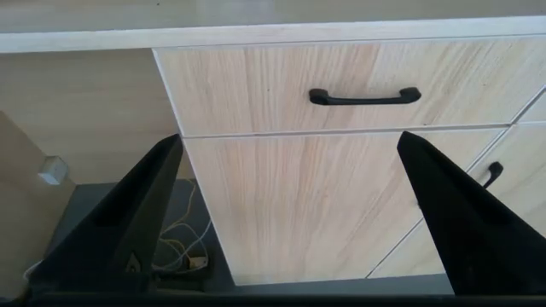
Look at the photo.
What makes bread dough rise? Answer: Gas produced by yeast
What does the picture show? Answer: A gripper's two black fingers are in front of light wood-grain cabinets with black handles, with some loose cables on the floor to the left.
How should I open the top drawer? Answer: Grip the black handle around its middle and pull it straight out.
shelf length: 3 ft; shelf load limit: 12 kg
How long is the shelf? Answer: The shelf is 3 ft long.
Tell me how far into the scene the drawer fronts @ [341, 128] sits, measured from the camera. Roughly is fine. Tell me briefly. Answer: 39 cm or so.
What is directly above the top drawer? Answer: The countertop
